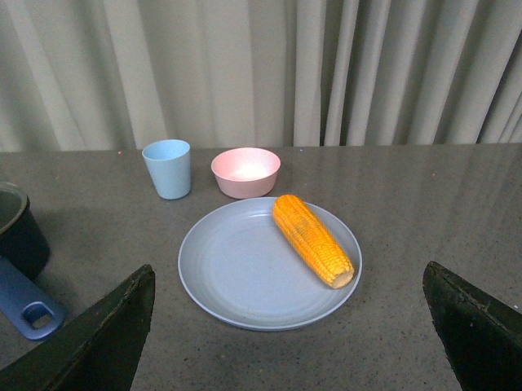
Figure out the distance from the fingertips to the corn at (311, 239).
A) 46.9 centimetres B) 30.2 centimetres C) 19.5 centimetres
B)
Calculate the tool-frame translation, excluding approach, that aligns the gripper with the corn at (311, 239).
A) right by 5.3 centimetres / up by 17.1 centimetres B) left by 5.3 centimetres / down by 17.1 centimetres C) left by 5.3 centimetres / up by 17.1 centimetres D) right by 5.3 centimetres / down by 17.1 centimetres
D)
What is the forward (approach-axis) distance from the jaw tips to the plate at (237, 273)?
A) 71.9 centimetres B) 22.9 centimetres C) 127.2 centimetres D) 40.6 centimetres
B)
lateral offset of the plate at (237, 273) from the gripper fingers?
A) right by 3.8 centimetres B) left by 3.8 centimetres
B)
